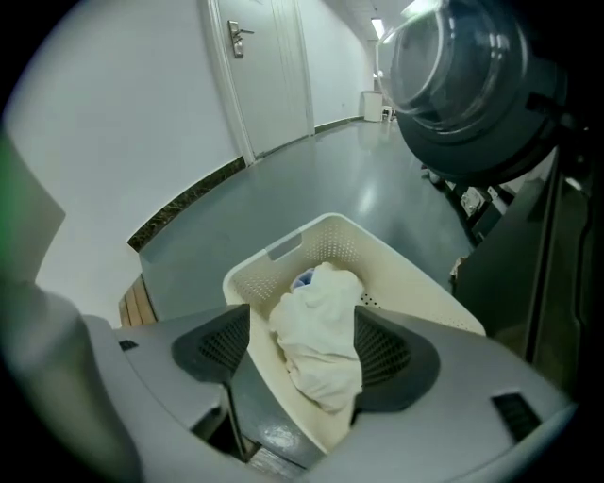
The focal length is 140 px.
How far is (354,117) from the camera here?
248.5 centimetres

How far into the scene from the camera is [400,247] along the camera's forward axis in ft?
1.270

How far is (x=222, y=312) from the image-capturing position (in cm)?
6.3

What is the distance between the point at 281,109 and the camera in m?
1.046

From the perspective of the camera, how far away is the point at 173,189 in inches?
24.81

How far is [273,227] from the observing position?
0.510 meters

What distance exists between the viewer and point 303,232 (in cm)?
26.5

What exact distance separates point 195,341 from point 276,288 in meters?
0.258

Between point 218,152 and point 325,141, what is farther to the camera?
point 325,141

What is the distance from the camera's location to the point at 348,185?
0.650 m

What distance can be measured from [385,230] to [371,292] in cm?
24.8

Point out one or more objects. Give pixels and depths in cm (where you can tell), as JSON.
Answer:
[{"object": "basket", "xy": [282, 254], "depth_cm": 25.8}, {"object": "closed door", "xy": [269, 75]}, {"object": "white cloth", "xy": [321, 340]}]

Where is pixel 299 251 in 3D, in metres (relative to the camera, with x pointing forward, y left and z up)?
(0.280, 0.006, -0.026)

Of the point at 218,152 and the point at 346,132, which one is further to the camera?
the point at 346,132

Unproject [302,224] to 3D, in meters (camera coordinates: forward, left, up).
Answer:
(0.506, 0.000, 0.050)

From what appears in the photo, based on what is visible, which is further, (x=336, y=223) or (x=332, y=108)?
(x=332, y=108)

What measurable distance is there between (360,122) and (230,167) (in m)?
2.984

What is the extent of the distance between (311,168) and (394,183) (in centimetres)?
48.4
